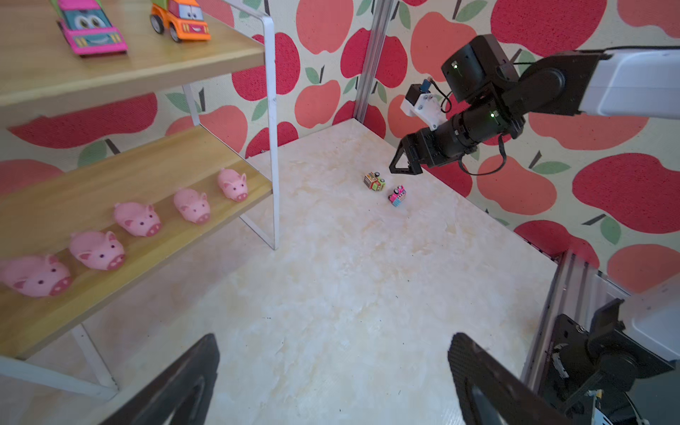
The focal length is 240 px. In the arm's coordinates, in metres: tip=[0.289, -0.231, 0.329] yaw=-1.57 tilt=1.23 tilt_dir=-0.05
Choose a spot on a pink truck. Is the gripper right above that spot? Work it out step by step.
Pink truck: pixel (90, 34)
Where the gripper would land: (301, 418)
Offset right in the image: about -0.165 m
Offset up in the image: about 0.160 m
Image right, in the arm's axes = (cos(yaw), sin(yaw)) = (cos(-1.57), sin(-1.57)) = (0.001, -1.000)
Image up, in the arm's axes = (-sin(yaw), cos(yaw)) = (1.000, 0.001)
Move = offset right * image right + offset up * image up = -0.165 * (0.001, -1.000) + 0.160 * (1.000, 0.001) = (0.160, 0.165) m
New position = tip + move = (0.289, -0.231) + (0.160, 0.165) = (0.449, -0.066) m
Length of the move = sqrt(0.160^2 + 0.165^2) = 0.230 m
Lined up (within 0.02 m)? 0.230 >= 0.02, so no
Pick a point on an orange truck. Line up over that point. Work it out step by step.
Orange truck: pixel (178, 15)
Where the gripper would land: (301, 418)
Offset right in the image: about -0.131 m
Offset up in the image: about 0.213 m
Image right, in the arm's axes = (cos(yaw), sin(yaw)) = (cos(-1.57), sin(-1.57)) = (0.001, -1.000)
Image up, in the arm's axes = (-sin(yaw), cos(yaw)) = (1.000, 0.001)
Move = offset right * image right + offset up * image up = -0.131 * (0.001, -1.000) + 0.213 * (1.000, 0.001) = (0.213, 0.131) m
New position = tip + move = (0.289, -0.231) + (0.213, 0.131) = (0.502, -0.100) m
Length of the move = sqrt(0.213^2 + 0.131^2) = 0.250 m
Lined up before moving (within 0.02 m)? 0.250 >= 0.02, so no
